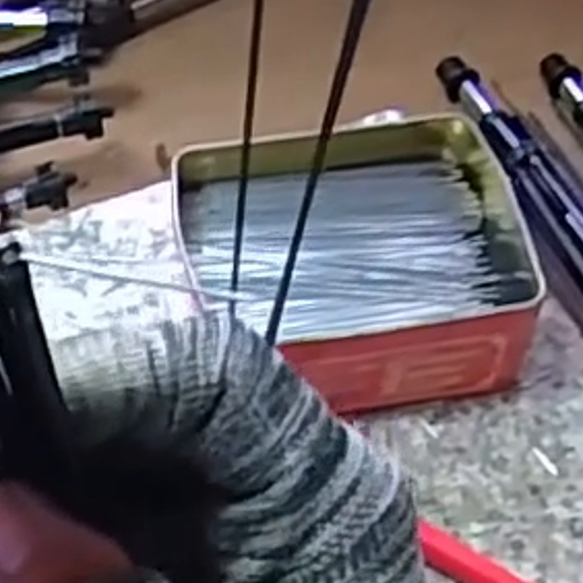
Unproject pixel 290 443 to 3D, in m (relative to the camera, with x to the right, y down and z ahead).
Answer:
(0.000, 0.024, 0.198)

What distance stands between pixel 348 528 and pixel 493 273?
27.9 centimetres

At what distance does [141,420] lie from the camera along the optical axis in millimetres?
193

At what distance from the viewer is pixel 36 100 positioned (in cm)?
54.4

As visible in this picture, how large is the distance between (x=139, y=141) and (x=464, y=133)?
0.163 meters

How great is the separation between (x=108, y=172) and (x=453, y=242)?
170 mm

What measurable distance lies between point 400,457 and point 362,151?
0.128 metres

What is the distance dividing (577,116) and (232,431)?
0.435m

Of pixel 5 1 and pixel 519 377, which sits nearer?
pixel 519 377

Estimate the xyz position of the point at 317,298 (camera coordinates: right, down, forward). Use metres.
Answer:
(0.009, 0.003, 0.457)

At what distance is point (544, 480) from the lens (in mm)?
441

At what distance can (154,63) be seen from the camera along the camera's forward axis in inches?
23.88

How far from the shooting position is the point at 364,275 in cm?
46.5

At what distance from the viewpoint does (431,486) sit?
1.438ft

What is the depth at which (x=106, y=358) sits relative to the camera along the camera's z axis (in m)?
0.191

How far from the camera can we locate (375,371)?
1.447 feet

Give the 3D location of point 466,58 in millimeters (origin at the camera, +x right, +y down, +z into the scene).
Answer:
(82, -110, 613)

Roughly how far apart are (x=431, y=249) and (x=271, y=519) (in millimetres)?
286

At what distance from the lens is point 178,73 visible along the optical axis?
1.978 ft
